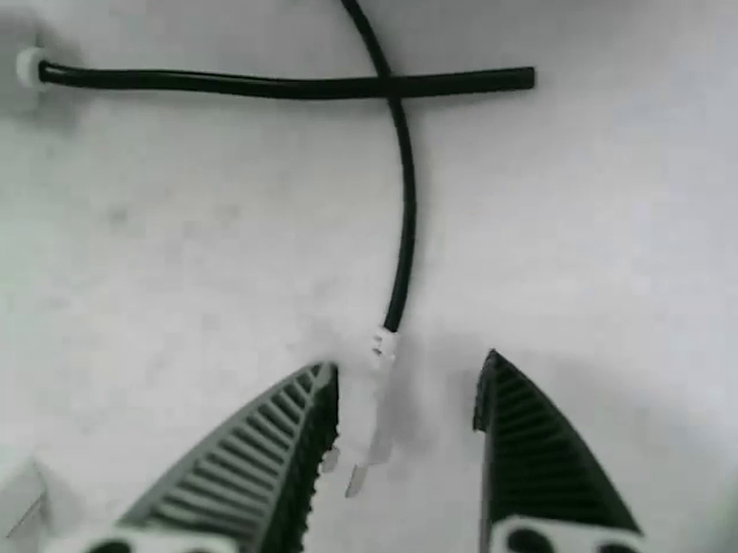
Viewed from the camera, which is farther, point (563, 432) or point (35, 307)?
point (35, 307)

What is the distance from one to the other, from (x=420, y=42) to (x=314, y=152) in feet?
0.125

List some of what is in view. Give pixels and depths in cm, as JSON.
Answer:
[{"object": "small white two-prong plug", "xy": [373, 420], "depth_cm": 16.8}]

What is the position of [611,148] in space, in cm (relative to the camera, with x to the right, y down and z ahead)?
(5.7, -3.0, 12.6)

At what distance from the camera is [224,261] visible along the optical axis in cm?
15.8

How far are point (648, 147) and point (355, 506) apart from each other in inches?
5.65

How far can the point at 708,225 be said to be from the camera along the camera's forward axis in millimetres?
128

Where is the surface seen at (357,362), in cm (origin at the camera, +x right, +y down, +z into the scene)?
(-0.3, 2.6, 16.1)

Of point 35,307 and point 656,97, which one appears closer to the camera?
point 656,97

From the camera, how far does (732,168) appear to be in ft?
0.401

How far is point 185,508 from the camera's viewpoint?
0.084 metres

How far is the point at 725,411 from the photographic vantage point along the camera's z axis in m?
0.143

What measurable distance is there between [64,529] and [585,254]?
9.10 inches

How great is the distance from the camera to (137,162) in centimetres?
15.2

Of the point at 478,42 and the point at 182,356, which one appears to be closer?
the point at 478,42

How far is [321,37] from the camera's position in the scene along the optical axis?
130mm

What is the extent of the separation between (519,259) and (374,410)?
0.065 metres

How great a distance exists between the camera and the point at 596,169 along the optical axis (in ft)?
0.422
